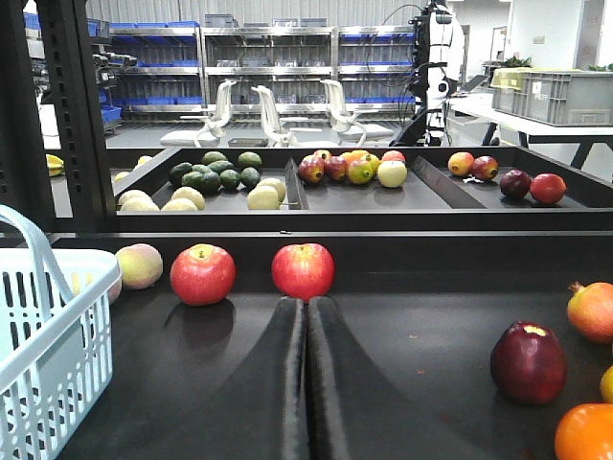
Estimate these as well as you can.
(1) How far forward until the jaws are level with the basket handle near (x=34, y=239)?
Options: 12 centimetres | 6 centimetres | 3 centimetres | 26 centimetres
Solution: 26 centimetres
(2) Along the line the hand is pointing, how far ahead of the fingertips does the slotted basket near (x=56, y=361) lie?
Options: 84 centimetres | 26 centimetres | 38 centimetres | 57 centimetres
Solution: 26 centimetres
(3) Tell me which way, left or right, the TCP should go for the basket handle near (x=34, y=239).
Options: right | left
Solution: left
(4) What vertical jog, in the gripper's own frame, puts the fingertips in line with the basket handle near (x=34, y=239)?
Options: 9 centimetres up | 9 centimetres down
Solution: 9 centimetres down
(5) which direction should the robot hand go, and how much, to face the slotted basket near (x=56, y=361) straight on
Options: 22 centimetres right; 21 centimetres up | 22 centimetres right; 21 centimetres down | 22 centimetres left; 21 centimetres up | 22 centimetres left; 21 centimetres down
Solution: 22 centimetres left; 21 centimetres down
